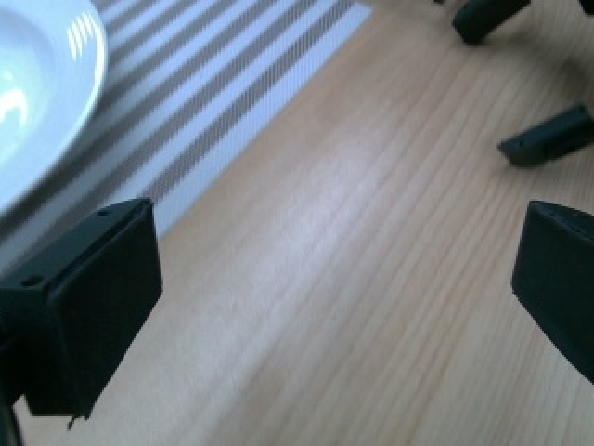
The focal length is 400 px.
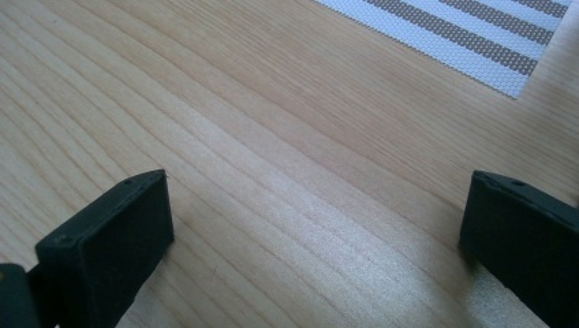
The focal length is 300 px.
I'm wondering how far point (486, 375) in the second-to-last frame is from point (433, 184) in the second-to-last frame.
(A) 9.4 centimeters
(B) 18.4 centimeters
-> A
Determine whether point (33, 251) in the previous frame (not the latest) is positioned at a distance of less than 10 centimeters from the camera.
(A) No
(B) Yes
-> A
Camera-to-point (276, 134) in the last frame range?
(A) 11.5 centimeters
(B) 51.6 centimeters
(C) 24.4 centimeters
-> A
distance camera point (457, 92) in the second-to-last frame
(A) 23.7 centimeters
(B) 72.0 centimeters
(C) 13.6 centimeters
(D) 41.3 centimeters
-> A
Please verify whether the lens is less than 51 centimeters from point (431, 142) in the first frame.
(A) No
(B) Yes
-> B
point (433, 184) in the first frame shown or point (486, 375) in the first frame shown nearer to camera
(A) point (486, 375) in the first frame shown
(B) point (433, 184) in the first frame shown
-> A
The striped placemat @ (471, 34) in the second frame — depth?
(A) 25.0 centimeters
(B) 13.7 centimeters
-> B
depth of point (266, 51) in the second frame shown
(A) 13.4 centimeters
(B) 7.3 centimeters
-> A
